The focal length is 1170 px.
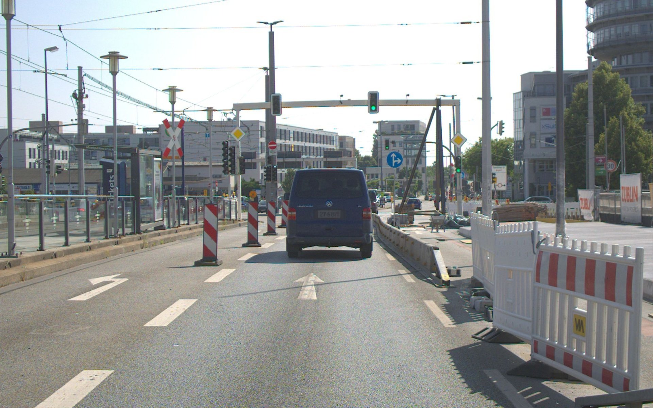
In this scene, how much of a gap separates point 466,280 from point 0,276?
733cm

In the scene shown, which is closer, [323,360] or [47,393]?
[47,393]

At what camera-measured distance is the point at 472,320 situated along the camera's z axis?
13.2 meters

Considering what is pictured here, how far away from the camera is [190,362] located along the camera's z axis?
1008 centimetres

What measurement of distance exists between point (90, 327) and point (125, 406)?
471cm

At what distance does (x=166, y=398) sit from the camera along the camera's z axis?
27.3ft

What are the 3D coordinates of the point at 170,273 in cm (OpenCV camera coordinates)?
(-265, 127, 2014)

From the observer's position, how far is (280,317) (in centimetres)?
1362

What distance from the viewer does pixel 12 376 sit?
928 cm

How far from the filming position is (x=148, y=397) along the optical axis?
8.34m

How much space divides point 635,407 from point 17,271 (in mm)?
13282

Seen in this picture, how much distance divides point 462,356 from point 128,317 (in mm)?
4773

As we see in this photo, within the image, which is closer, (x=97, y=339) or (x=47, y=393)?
(x=47, y=393)

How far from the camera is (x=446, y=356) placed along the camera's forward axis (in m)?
10.4

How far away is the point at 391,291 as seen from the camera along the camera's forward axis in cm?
1682

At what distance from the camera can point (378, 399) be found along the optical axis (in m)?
8.36

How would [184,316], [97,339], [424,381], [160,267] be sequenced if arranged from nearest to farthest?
1. [424,381]
2. [97,339]
3. [184,316]
4. [160,267]

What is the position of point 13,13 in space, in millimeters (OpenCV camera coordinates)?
(-5181, -3083, 19409)

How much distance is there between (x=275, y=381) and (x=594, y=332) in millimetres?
2491

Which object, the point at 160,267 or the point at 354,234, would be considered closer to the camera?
the point at 160,267

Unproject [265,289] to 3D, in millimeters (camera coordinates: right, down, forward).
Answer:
(-863, 1319, 17220)

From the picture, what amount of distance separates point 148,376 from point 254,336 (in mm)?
2634

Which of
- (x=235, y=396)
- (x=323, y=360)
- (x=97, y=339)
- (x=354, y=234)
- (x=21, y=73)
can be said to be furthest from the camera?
(x=354, y=234)
